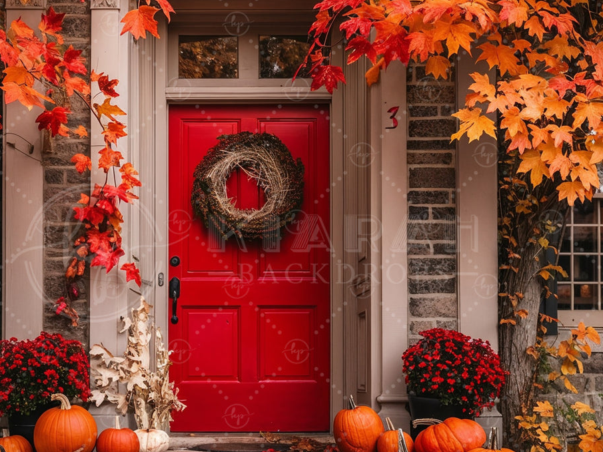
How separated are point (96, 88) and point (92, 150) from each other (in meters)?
0.43

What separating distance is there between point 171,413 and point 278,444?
3.09 ft

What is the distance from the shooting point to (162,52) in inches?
218

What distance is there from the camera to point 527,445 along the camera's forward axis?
5.04 m

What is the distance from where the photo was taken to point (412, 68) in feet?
16.7

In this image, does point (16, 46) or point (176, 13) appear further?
point (176, 13)

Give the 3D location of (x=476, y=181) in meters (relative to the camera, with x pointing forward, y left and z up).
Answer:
(5.03, -1.19, 0.30)

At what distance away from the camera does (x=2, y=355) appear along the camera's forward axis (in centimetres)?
443

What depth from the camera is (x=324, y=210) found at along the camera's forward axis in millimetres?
5619

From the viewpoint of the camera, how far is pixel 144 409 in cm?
473

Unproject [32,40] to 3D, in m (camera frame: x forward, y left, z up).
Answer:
(4.36, 1.66, 1.15)

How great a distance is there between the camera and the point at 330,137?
18.5 ft

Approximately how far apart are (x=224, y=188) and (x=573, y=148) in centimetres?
243

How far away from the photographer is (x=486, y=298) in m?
4.96

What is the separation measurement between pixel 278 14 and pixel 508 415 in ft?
11.2

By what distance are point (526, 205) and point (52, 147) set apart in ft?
10.8

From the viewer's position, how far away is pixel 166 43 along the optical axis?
5584 millimetres

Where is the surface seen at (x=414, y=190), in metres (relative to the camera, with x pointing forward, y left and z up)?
(5.04, -0.78, 0.25)

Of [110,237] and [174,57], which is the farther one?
[174,57]

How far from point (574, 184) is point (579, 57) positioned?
1.28 meters

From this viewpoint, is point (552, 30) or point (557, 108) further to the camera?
point (552, 30)
